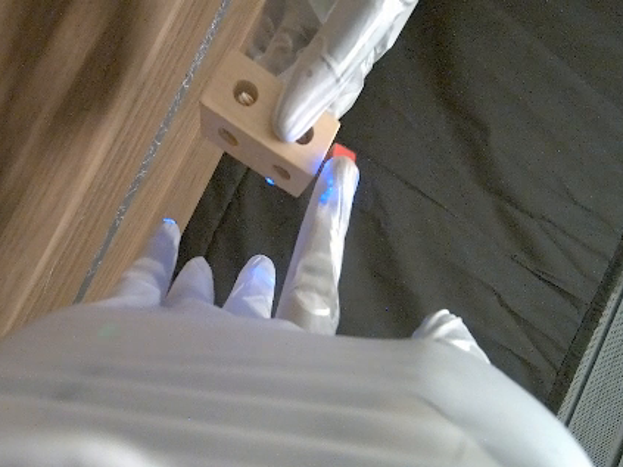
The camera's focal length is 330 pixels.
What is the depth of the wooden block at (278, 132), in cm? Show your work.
Actual size: about 5.9 cm
Opposite edges: (208, 84), (322, 163)
Size in pixels = sqrt((322 - 208)^2 + (163 - 84)^2) = 139 px
Distance = focal length * actual size / size in pixels = 330 * 5.9 / 139 = 14.0 cm
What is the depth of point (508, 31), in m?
0.654
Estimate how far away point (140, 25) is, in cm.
25.3
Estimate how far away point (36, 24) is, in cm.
17.7
